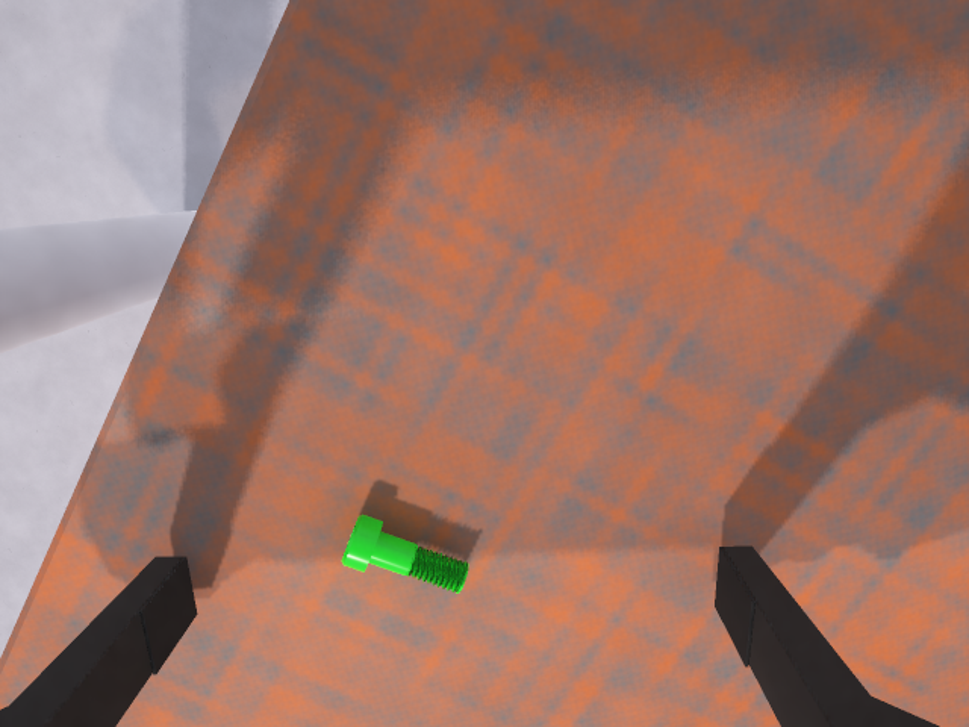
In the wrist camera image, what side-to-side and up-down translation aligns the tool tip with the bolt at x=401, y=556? 9mm left and 7mm up, then it's aligned.
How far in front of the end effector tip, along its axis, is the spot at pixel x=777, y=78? 7mm more.
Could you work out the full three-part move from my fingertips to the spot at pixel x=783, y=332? It needs 57mm right, 45mm up and 7mm forward.
